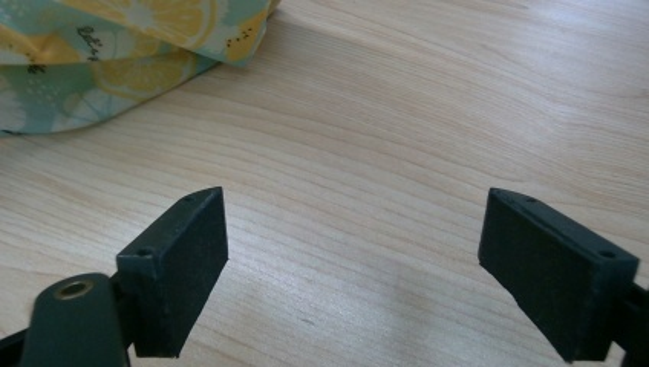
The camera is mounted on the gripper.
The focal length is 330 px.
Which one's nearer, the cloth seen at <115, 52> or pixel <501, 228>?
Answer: pixel <501, 228>
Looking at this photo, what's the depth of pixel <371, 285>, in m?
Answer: 0.129 m
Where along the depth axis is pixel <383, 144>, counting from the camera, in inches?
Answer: 6.5 in
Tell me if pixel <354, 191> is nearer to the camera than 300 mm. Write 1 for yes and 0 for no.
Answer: 1
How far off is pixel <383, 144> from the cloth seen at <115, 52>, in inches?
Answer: 5.2 in
